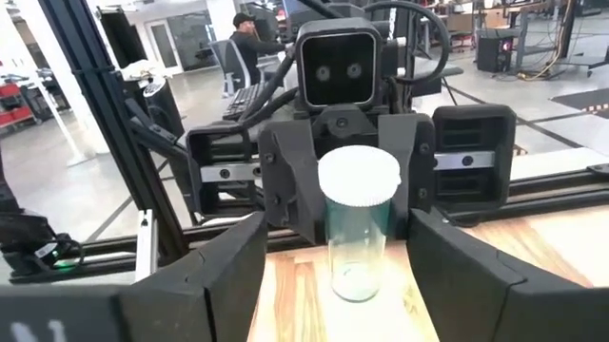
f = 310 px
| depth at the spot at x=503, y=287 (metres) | 0.061 |
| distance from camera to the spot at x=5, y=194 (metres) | 0.448 |
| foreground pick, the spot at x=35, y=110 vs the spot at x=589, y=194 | spot at x=589, y=194 |
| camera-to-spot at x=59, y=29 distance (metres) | 0.331 |
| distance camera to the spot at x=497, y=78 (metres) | 3.959 |
